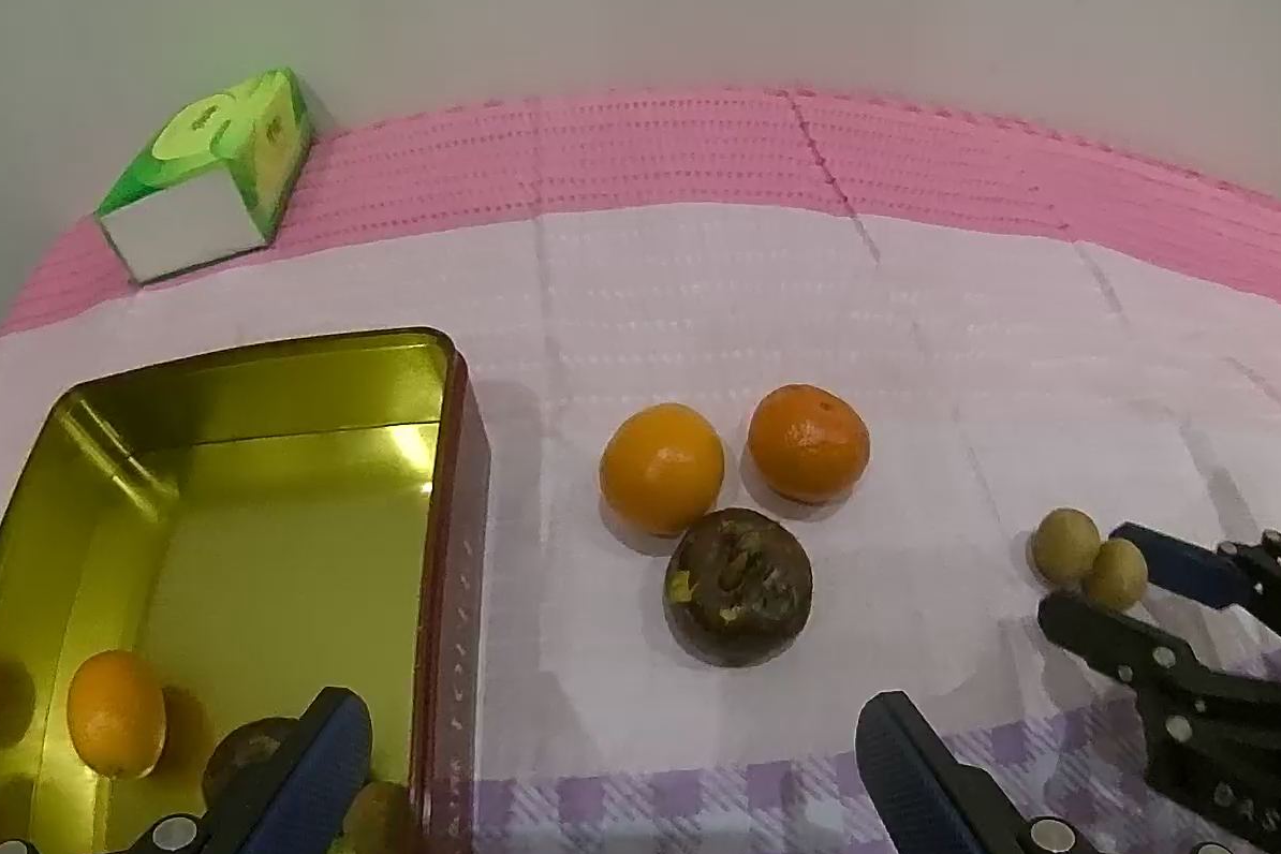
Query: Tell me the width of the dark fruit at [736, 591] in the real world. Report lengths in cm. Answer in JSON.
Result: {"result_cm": 4.1}
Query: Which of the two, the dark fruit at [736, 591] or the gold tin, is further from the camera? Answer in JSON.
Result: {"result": "gold tin"}
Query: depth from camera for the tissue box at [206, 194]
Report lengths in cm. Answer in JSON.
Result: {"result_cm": 26.3}
